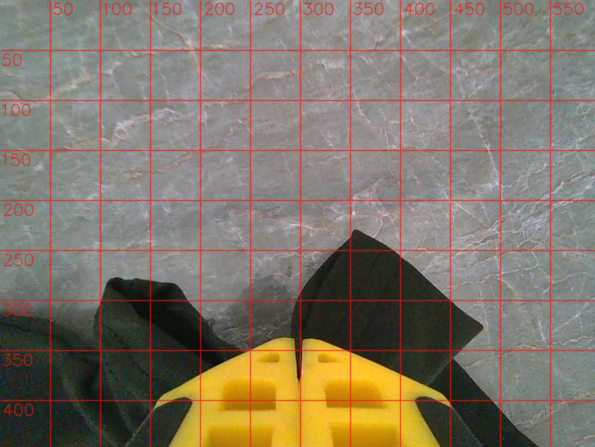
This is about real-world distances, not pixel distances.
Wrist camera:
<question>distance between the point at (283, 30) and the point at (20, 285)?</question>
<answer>20.4 centimetres</answer>
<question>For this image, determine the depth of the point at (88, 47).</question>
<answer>21.6 centimetres</answer>
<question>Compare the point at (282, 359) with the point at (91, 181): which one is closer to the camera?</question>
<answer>the point at (282, 359)</answer>
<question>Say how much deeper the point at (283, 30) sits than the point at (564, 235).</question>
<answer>2.9 centimetres</answer>
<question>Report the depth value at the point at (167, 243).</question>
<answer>19.4 centimetres</answer>
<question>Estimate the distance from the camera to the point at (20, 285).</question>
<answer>19.8 centimetres</answer>
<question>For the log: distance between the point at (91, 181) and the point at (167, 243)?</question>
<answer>5.8 centimetres</answer>
